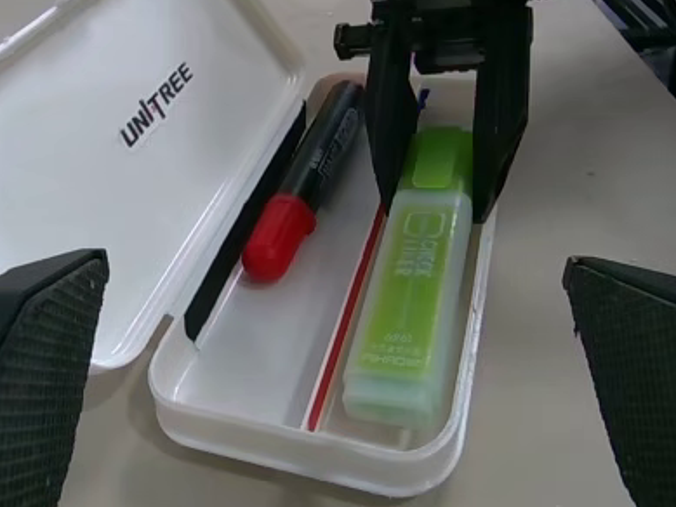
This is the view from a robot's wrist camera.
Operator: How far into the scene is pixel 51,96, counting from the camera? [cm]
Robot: 19.1 cm
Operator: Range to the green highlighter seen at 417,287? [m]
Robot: 0.201 m
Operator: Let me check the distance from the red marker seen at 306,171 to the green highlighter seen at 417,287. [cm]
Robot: 7.5 cm
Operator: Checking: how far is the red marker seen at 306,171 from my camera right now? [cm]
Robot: 25.4 cm
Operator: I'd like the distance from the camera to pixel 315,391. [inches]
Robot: 7.7 in
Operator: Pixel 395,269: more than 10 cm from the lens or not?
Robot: yes
